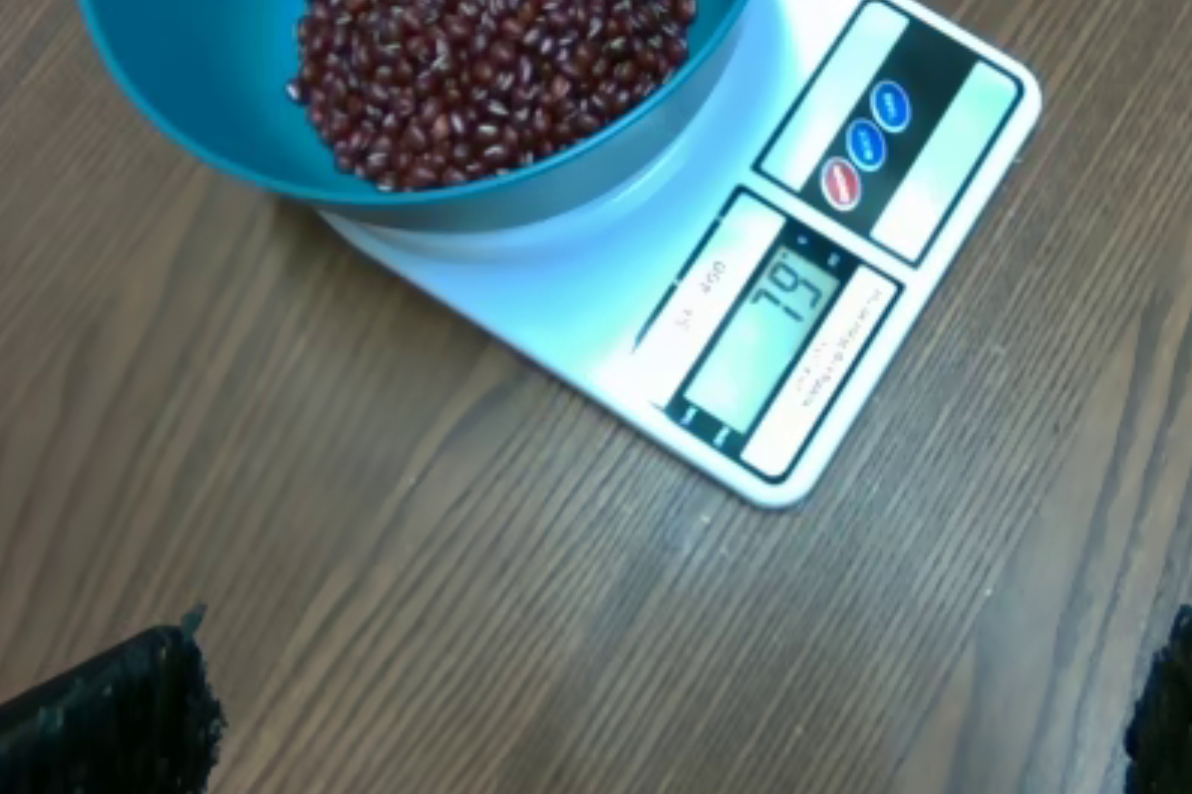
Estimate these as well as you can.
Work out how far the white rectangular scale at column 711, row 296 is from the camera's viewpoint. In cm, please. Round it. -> ~28 cm
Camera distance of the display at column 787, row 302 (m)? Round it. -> ~0.28 m
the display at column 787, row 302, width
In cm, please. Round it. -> ~2 cm
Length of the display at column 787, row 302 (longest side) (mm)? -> ~51 mm
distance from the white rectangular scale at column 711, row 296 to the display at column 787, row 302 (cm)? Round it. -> ~2 cm
